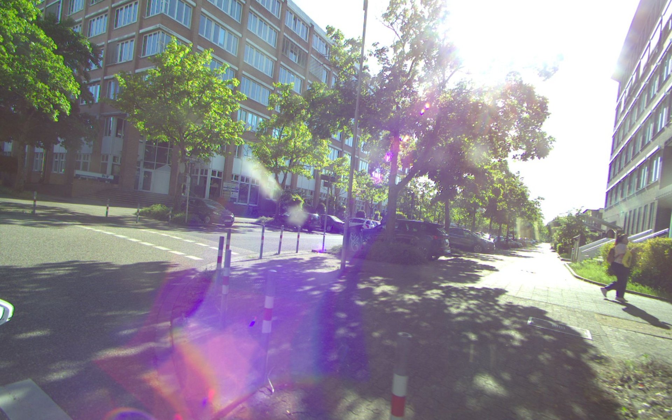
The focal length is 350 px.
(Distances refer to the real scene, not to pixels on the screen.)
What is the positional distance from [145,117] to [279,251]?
12.8m

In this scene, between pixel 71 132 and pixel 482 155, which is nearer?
pixel 482 155

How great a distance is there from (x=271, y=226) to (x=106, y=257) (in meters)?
18.5

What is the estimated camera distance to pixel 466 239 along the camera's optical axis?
24727 millimetres

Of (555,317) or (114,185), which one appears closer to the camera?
(555,317)

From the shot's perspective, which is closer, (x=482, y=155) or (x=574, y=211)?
(x=482, y=155)

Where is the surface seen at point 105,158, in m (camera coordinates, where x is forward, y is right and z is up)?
(33.09, -22.20, 5.62)

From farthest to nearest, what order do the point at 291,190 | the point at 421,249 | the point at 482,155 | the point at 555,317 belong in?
the point at 291,190 > the point at 421,249 > the point at 482,155 > the point at 555,317

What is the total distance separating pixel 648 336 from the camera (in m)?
5.36

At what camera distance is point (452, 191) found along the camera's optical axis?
1906 centimetres

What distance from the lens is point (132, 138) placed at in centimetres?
3045

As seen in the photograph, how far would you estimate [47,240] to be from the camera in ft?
27.1

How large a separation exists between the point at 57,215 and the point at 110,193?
1533cm

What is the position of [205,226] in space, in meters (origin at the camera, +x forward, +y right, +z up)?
(18.46, -7.03, -0.38)

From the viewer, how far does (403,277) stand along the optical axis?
28.3ft

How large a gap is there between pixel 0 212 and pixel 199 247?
30.0 feet

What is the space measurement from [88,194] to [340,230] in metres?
20.7

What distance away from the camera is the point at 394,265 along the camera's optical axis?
10822 millimetres

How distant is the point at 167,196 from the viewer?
1161 inches

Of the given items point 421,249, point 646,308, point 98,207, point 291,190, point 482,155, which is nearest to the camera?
point 646,308

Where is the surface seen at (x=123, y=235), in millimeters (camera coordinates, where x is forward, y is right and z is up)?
(10922, -6757, -476)

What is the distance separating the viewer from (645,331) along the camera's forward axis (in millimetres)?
5625

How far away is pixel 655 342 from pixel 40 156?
54.7m
